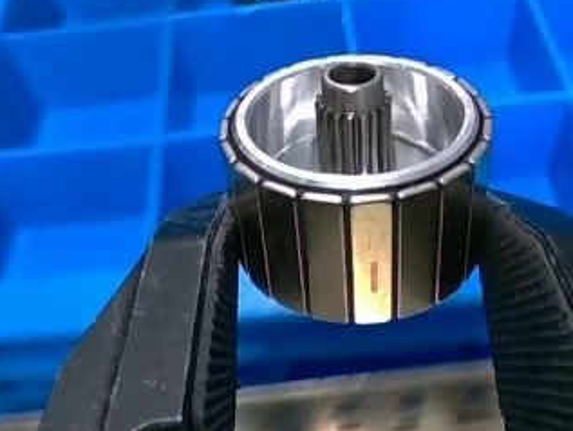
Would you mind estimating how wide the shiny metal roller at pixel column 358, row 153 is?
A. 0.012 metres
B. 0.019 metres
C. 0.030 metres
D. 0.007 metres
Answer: C
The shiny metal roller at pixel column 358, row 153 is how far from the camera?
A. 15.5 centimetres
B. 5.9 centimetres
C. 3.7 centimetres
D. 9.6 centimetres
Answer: D
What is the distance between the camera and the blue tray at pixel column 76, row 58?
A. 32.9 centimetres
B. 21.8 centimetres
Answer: B
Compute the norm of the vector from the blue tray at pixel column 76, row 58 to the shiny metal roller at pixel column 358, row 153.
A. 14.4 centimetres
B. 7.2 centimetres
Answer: A
